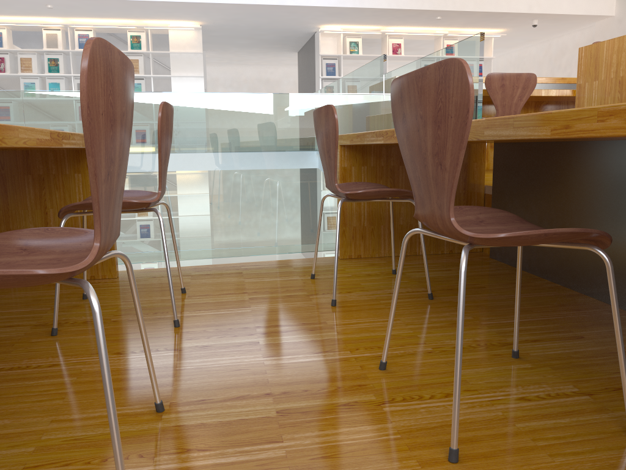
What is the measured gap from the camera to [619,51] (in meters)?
2.09

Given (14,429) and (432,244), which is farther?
(432,244)

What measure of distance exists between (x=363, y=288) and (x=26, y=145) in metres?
1.29

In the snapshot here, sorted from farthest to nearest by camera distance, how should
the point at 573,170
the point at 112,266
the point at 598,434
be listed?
the point at 112,266 → the point at 573,170 → the point at 598,434

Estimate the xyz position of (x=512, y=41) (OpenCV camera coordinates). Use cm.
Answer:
(350, -340, 952)

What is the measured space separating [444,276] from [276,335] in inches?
37.8

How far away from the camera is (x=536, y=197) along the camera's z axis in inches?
89.1

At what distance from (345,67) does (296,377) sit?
38.6 feet

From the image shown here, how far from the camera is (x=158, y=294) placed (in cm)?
208

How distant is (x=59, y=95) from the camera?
90.6 inches

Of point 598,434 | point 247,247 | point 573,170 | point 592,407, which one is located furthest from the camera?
point 247,247

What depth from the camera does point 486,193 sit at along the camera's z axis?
9.02 ft

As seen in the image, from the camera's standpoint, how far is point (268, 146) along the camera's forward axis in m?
2.56

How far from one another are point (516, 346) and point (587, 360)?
18cm

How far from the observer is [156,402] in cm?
114

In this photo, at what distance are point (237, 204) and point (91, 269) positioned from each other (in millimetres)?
704

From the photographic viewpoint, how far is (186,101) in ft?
8.00

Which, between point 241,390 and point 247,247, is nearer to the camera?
point 241,390

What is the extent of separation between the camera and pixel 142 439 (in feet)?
3.41

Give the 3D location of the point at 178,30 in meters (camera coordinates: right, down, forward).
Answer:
(-1.94, -2.95, 7.83)

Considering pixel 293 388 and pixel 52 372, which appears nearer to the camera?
pixel 293 388

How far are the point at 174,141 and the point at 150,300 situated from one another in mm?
805

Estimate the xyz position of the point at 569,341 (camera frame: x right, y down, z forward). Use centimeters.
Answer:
(72, 30, 153)
